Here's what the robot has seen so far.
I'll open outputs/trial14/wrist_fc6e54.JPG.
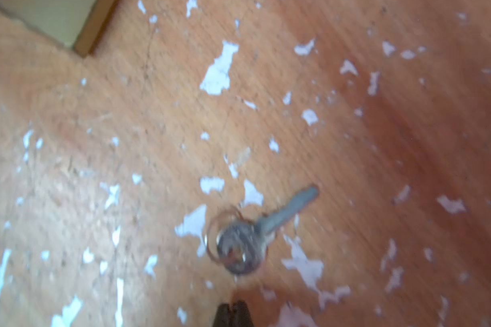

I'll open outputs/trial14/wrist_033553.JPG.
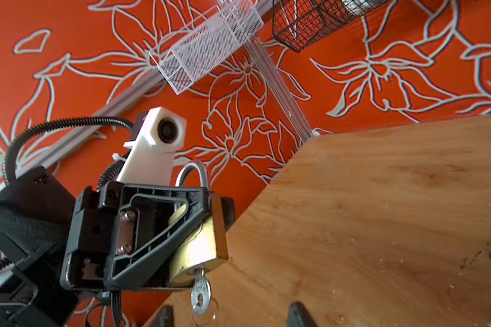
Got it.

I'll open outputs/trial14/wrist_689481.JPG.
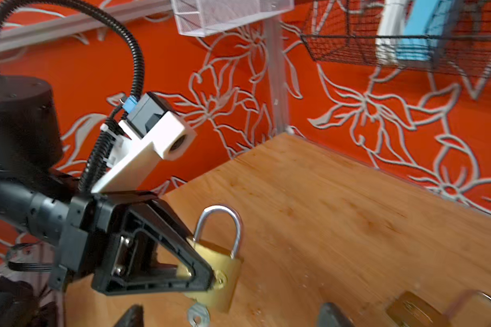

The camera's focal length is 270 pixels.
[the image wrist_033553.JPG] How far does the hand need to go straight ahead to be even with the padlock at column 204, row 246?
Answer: about 53 mm
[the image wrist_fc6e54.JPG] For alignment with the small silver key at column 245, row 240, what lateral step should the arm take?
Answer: right by 6 mm
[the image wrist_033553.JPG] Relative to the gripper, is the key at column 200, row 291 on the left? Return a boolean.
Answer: true
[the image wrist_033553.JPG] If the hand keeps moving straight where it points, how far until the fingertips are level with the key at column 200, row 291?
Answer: about 44 mm
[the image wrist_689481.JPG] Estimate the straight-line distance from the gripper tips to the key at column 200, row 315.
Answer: about 133 mm
